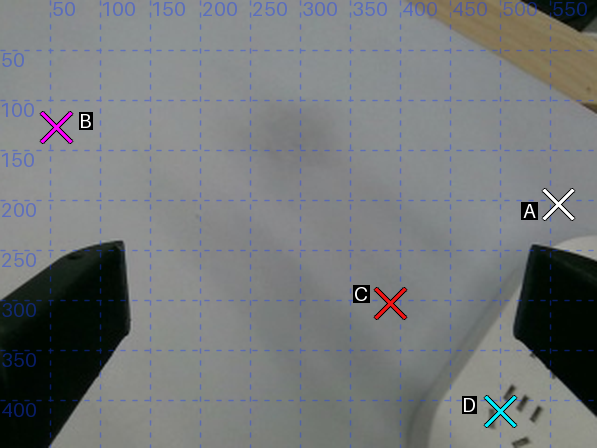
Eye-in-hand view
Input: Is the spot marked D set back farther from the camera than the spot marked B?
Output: no
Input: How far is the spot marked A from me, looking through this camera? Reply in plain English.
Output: The spot marked A appears at a camera distance of 25.5 centimeters.
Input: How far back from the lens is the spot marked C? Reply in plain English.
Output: The range from the camera to the spot marked C is 22.9 centimeters.
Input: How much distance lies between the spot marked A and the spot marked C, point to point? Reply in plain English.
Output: The direct distance between the spot marked A and the spot marked C works out to 12.5 centimeters.
